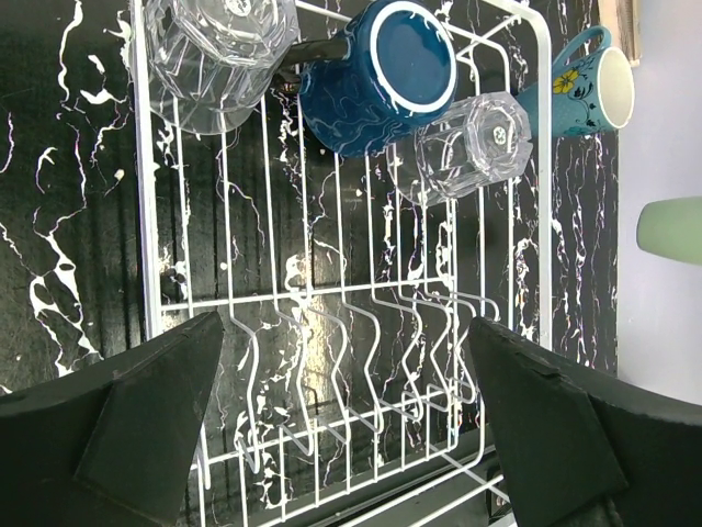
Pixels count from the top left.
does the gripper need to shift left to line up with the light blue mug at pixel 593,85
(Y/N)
N
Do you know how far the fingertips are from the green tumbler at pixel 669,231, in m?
about 0.437 m
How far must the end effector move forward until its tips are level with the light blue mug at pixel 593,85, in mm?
about 324 mm
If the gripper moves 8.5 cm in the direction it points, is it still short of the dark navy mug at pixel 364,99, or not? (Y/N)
Y
